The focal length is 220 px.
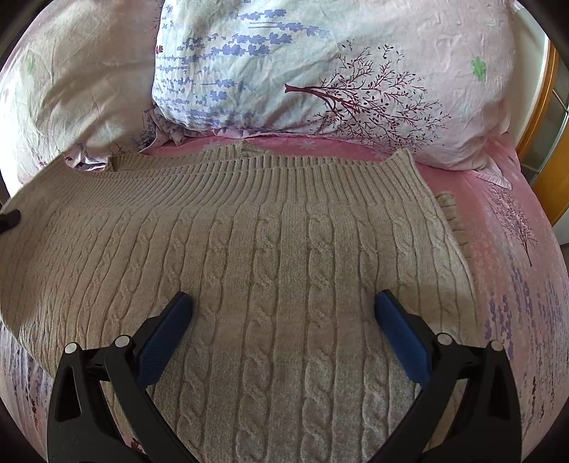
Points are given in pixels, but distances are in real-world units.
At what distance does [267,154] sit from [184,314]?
140mm

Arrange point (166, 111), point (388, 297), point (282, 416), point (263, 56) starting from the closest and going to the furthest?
point (282, 416) → point (388, 297) → point (263, 56) → point (166, 111)

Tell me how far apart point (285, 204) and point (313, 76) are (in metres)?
0.10

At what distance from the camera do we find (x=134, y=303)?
0.09 metres

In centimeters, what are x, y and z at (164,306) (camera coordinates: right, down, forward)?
(-6.1, 3.8, 9.5)

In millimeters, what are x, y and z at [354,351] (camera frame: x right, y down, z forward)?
(32, 54, 84)

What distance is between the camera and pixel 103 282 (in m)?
0.10

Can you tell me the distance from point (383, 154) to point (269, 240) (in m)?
0.15

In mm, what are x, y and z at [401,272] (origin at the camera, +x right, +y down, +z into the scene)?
(65, 22, 107)

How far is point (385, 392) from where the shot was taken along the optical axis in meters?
0.07

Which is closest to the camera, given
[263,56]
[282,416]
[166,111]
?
[282,416]

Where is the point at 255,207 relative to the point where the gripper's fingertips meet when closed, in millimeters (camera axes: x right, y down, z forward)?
(-19, -52, 6)

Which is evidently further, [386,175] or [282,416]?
[386,175]

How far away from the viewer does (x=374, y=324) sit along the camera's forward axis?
0.09m

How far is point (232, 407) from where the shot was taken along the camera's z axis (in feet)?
0.23

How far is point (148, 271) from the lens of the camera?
0.346 ft

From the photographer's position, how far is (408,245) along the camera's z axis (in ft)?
0.38

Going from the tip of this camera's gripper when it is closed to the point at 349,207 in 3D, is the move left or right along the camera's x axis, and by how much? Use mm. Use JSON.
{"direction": "right", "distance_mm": 40}

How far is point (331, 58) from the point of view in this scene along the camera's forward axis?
0.12 meters

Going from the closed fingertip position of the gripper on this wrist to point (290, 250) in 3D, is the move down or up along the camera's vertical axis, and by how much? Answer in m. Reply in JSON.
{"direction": "up", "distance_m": 0.027}

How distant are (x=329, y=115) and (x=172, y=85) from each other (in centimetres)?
14.6

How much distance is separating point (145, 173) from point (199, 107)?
0.285ft

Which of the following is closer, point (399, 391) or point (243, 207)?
point (399, 391)

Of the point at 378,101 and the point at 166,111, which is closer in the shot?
the point at 378,101

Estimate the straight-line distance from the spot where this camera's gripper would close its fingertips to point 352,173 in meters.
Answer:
0.10

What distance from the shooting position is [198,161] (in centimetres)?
19.0

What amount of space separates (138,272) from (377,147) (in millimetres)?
215
